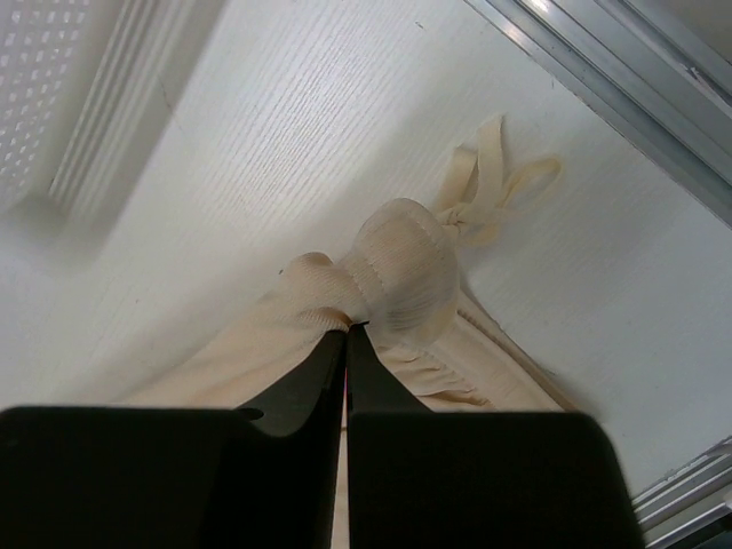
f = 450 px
- What's the depth of the surface at (411, 191) in this frame?
- 27.0 centimeters
- Distance, the surface at (541, 211) to the surface at (371, 88)?
- 12.1 centimeters
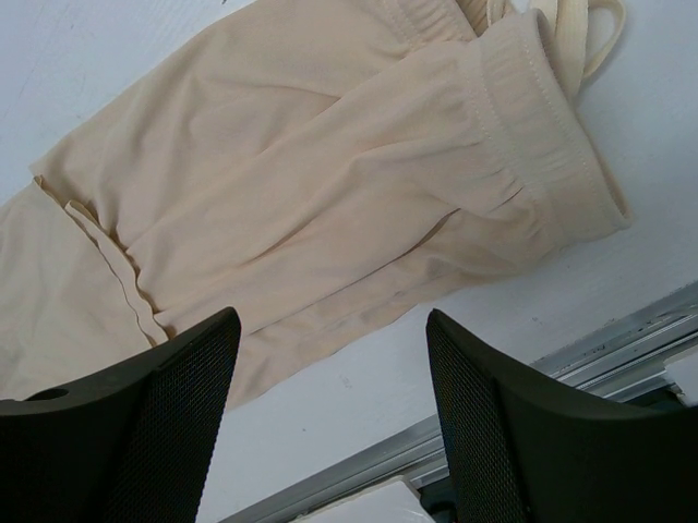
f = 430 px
- What's the depth of the surface at (577, 350) in this frame?
- 27.4 centimeters
- Distance, the surface at (577, 350) to the surface at (558, 76)?
- 16.9 centimeters
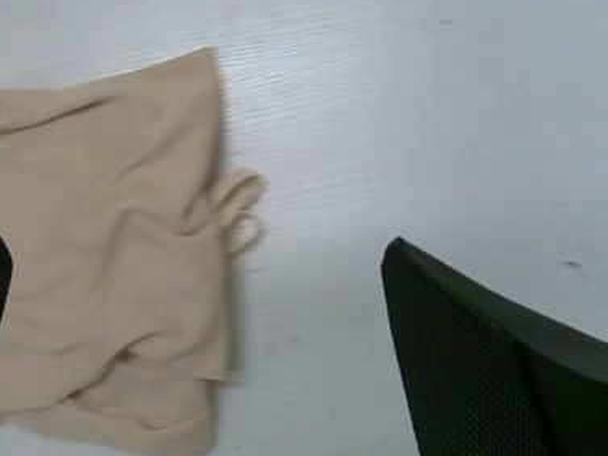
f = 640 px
- What's the depth of the surface at (201, 286) in this frame?
- 42.8 centimeters
- Distance, the surface at (446, 245) to the surface at (276, 361)?
- 13.4 centimeters
